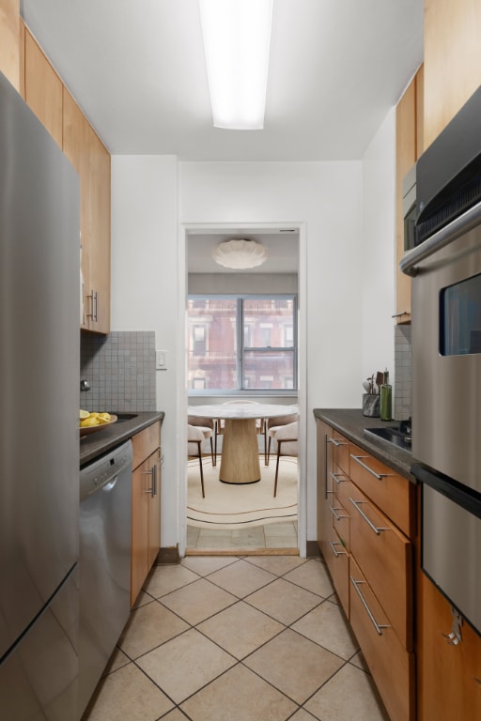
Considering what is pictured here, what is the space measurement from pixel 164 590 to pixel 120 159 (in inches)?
99.8

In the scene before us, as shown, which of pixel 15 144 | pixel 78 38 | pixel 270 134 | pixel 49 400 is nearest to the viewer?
pixel 15 144

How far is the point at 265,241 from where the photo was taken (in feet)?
16.1

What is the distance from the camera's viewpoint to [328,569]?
2402mm

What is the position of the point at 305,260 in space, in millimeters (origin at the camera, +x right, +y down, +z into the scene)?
(418, -640, 2746)

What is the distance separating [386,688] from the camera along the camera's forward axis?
1.31 meters

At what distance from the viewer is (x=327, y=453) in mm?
2312

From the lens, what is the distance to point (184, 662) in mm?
1718

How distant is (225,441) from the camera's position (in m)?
4.30

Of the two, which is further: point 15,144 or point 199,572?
point 199,572

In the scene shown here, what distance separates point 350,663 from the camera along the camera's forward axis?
171cm

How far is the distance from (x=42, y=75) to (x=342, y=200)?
1770 mm

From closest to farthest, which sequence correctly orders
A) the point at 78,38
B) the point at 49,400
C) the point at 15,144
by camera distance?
1. the point at 15,144
2. the point at 49,400
3. the point at 78,38

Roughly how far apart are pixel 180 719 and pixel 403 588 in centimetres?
91

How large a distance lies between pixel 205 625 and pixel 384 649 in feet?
3.08

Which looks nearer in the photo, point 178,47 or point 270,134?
point 178,47

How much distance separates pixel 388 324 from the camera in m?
2.26

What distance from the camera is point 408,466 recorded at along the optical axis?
1.15 m

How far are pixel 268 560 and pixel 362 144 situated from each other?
2572 millimetres

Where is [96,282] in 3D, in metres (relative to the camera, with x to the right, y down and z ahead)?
(-0.81, -0.44, 2.41)

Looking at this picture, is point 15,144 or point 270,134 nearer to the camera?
point 15,144

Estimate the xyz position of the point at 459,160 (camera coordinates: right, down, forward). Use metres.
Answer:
(0.42, -0.38, 0.82)

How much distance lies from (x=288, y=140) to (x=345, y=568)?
89.6 inches
